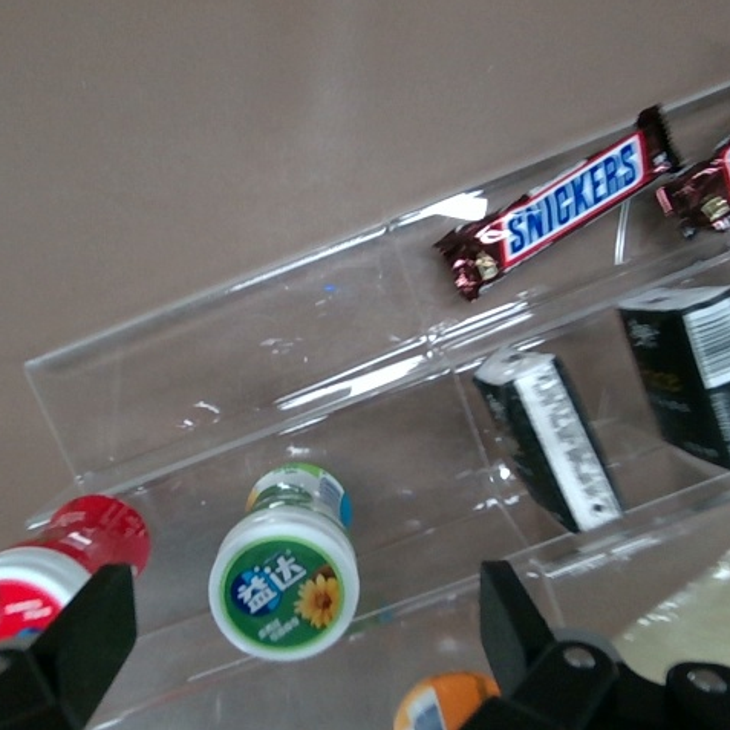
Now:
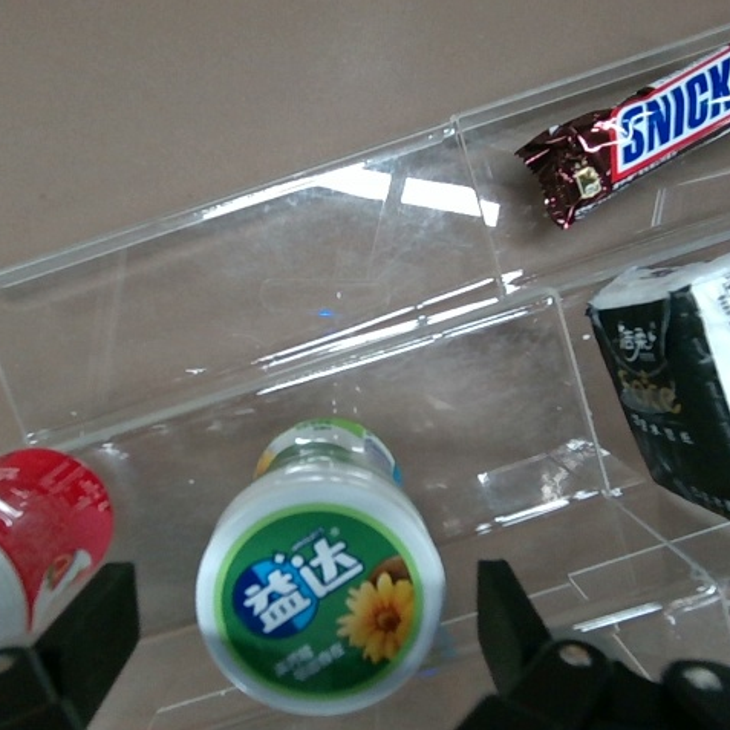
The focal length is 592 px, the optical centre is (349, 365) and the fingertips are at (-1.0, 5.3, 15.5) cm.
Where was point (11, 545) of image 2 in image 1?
[92, 567]
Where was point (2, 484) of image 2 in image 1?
[76, 524]
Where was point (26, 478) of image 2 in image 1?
[91, 518]
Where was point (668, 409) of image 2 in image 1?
[518, 453]
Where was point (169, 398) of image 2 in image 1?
[181, 446]
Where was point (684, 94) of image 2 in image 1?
[553, 200]
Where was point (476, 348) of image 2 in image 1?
[402, 403]
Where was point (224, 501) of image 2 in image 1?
[225, 529]
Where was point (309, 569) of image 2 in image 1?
[274, 574]
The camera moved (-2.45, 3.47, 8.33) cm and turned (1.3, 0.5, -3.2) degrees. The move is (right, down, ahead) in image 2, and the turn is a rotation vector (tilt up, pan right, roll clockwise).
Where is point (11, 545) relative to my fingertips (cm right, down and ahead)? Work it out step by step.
In image 1: (92, 567)
Lens distortion: small
With the camera's turn undone = (92, 567) rotated by (-1.3, -0.5, 3.2) degrees = (72, 568)
Parallax in x = 72 − 11 = 61 px
Pixels from centre = 72 − 349 = -277 px
Depth = (focal length × move right − pixels from centre × move ahead) ÷ parallax = (592 × (-2.45) − (-277) × 8.33) ÷ 61 = (-1450.4 − (-2307.41)) ÷ 61 = 857.01 ÷ 61 = 14.0 cm
Right of the camera ≈ -8.1 cm
Down from the camera ≈ 4.4 cm
Offset = (right, down, depth) − fingertips = (-8.1, 4.4, 14.0) − (-1.0, 5.3, 15.5) = (-7.1, -0.9, -1.5) cm
Between the fingers? no
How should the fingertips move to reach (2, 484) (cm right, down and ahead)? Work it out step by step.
In image 1: (76, 524)
Lens distortion: small
With the camera's turn undone = (76, 524) rotated by (-1.3, -0.5, 3.2) degrees = (59, 523)
Parallax in x = 59 − 2 = 57 px
Pixels from centre = 59 − 349 = -290 px
Depth = (focal length × move right − pixels from centre × move ahead) ÷ parallax = (592 × (-2.45) − (-290) × 8.33) ÷ 57 = (-1450.4 − (-2415.7)) ÷ 57 = 965.3 ÷ 57 = 16.9 cm
Right of the camera ≈ -10.0 cm
Down from the camera ≈ 3.5 cm
Offset = (right, down, depth) − fingertips = (-10.0, 3.5, 16.9) − (-1.0, 5.3, 15.5) = (-9.0, -1.8, 1.4) cm
Between the fingers? no
